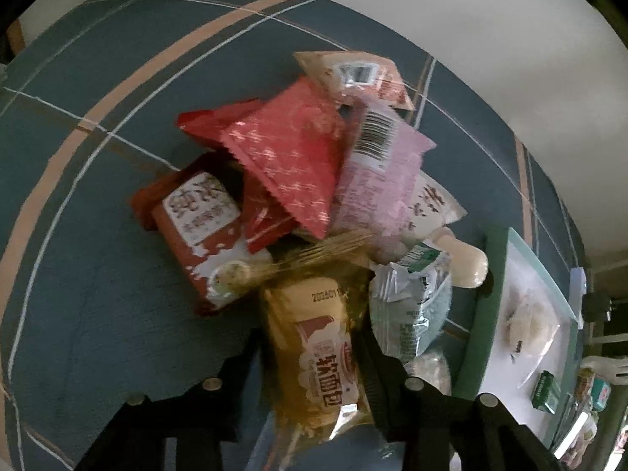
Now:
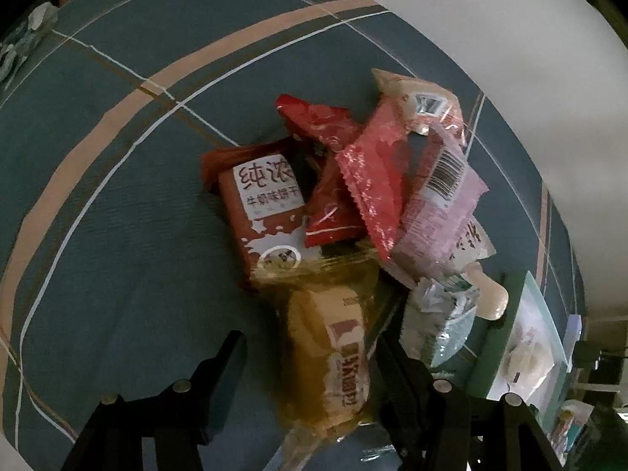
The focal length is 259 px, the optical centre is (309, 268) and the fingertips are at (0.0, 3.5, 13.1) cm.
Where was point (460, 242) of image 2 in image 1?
[418, 208]
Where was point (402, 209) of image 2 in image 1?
[334, 182]
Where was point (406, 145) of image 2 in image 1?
[335, 118]
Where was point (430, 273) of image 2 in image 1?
[386, 246]
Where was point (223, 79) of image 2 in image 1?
[149, 100]
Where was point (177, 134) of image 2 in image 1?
[112, 166]
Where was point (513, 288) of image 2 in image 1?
[496, 249]
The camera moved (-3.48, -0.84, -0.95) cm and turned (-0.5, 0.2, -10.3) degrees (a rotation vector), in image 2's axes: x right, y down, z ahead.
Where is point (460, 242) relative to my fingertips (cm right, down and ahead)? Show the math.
In image 1: (418, 208)
Lens distortion: too large to triangulate
Depth by eye ≈ 17.4 cm
Right of the camera ≈ 11.6 cm
Down from the camera ≈ -2.0 cm
Offset = (right, down, depth) - fingertips = (11.6, -2.0, 17.4) - (0.0, 3.5, 13.1) = (11.6, -5.5, 4.3) cm
Would closing now pinch that exact spot? no
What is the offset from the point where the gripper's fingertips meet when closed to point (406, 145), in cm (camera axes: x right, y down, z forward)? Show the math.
In image 1: (335, 118)
Lens distortion: too large to triangulate
Depth by eye ≈ 14.7 cm
Right of the camera ≈ 6.4 cm
Down from the camera ≈ -8.0 cm
Offset = (right, down, depth) - fingertips = (6.4, -8.0, 14.7) - (0.0, 3.5, 13.1) = (6.4, -11.5, 1.6) cm
Would closing now pinch that exact spot? no
